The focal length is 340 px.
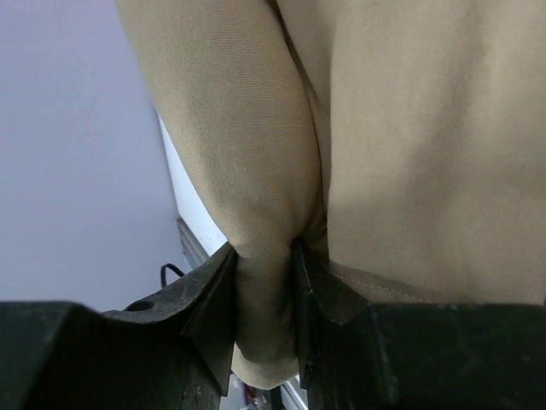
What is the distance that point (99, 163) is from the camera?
532 millimetres

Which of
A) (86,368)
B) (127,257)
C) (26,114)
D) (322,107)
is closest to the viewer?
(86,368)

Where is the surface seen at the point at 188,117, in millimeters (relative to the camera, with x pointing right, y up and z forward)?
(-32, 30, 117)

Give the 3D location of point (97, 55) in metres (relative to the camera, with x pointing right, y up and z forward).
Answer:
(-0.271, 0.219, 0.493)

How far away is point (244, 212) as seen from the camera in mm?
120

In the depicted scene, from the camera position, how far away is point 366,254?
4.23 inches

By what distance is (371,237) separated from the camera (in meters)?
0.104

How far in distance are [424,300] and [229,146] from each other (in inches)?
3.09

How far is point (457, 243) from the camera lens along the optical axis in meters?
0.086

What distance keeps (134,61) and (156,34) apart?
0.469 metres

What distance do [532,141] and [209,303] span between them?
81 millimetres

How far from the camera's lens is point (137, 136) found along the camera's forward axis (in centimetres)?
54.8

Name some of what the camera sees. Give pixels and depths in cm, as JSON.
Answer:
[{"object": "tan t-shirt", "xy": [410, 146], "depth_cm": 8.7}]

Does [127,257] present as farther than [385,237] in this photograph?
Yes

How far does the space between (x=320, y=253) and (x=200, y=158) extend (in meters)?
0.062

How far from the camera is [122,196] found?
0.561 m

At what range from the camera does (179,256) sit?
63.9 cm

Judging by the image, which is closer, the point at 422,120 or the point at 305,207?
the point at 422,120
